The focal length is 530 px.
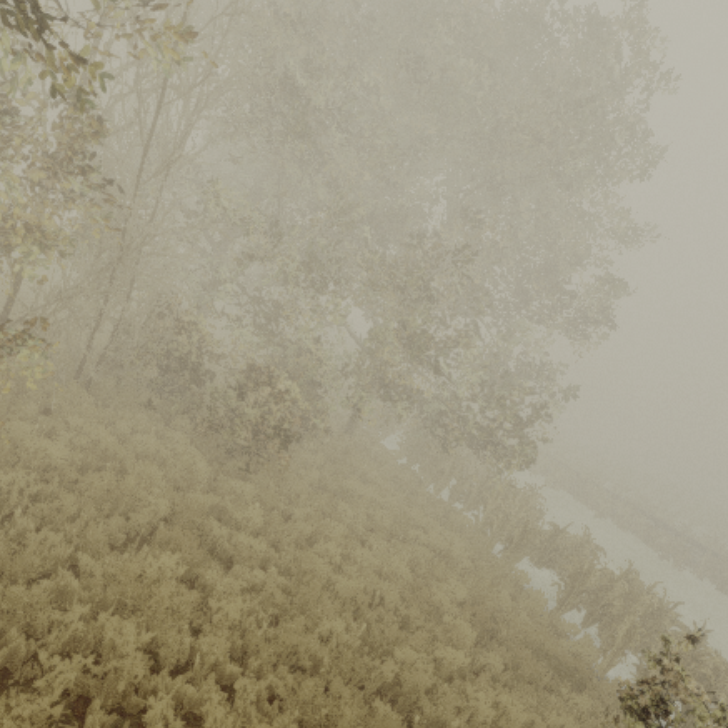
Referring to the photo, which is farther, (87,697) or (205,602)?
(205,602)

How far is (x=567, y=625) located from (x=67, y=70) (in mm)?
13704

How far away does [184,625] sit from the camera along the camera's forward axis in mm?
6662

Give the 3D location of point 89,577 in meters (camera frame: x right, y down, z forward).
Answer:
(-3.45, 2.65, 6.50)

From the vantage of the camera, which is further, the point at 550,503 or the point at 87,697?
the point at 550,503

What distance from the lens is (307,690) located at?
6.40m

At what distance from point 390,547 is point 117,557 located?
6.06 meters

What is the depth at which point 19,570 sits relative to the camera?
5754 millimetres

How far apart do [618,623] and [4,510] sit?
1309 cm

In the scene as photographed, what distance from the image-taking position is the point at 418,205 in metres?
17.7

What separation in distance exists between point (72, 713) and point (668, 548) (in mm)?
29126

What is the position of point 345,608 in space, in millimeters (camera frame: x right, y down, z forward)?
(-333, 3927, 8717)

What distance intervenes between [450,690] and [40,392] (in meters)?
8.92

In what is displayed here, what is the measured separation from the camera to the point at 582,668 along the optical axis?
10.4 meters

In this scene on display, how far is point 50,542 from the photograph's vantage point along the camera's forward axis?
6.68m

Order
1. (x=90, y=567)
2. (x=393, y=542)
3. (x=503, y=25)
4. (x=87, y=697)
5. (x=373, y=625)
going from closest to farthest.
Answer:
1. (x=87, y=697)
2. (x=90, y=567)
3. (x=373, y=625)
4. (x=393, y=542)
5. (x=503, y=25)

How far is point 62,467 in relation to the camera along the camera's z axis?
26.7ft

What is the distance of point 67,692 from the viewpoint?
5.33 meters

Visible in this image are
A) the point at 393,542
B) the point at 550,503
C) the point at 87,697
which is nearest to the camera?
the point at 87,697

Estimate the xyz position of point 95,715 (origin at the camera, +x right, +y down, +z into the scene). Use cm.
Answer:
(-257, 334, 501)

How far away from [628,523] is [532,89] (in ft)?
77.7

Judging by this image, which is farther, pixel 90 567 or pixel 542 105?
pixel 542 105

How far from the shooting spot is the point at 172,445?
11163mm
